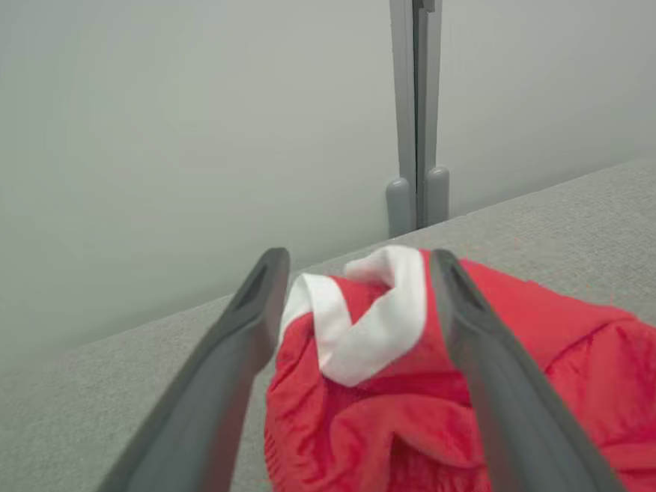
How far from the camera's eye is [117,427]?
24.2 centimetres

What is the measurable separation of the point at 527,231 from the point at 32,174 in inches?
20.95

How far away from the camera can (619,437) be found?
0.13m

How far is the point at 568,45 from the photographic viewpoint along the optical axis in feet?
1.54

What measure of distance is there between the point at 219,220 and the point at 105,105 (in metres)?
0.19

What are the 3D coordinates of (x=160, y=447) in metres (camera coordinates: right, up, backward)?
(-0.024, -0.030, -0.057)

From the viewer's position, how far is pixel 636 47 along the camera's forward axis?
48.5 cm

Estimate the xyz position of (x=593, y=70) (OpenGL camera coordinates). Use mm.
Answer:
(399, 266, -497)

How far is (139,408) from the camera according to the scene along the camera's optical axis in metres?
0.25

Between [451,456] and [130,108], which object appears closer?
[451,456]

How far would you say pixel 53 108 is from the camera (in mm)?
416

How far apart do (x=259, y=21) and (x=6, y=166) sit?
1.075ft

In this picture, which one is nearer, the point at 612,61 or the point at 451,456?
the point at 451,456

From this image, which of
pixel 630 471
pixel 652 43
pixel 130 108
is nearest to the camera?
pixel 630 471

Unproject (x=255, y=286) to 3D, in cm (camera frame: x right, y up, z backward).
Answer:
(-1.7, -1.0, -9.1)

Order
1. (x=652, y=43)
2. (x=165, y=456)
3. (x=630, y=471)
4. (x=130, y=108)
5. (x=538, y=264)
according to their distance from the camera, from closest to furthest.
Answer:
(x=165, y=456), (x=630, y=471), (x=538, y=264), (x=130, y=108), (x=652, y=43)

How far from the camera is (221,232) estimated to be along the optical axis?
55.5 cm

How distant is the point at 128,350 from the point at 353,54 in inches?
15.16

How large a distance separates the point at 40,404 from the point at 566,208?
43.4cm

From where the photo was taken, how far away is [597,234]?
0.851 feet

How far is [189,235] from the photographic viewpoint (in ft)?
1.79

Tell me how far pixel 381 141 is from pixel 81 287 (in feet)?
1.54

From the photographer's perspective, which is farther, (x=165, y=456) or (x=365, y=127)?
(x=365, y=127)
